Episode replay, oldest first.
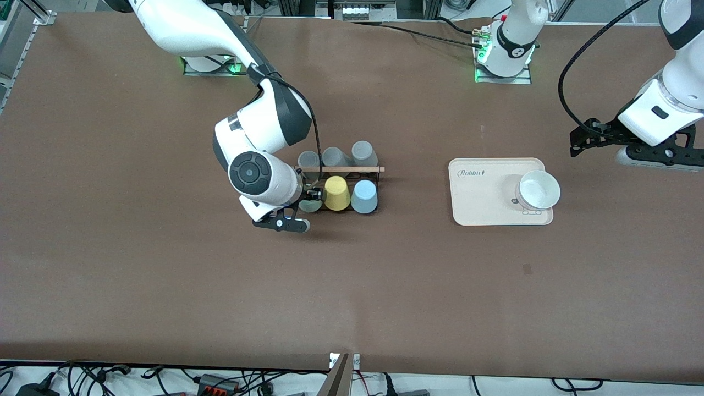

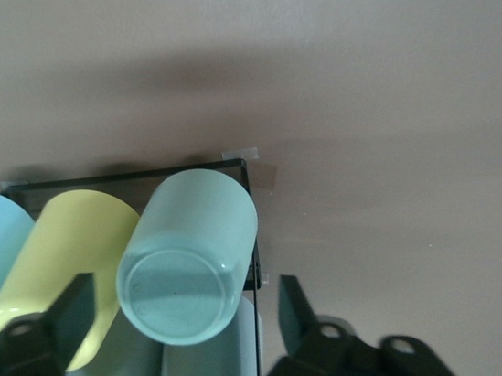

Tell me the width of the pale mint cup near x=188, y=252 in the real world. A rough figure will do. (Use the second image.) 0.06 m.
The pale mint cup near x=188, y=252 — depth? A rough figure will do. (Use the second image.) 0.15 m.
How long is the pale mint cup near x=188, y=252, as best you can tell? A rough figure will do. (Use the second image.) 0.09 m.
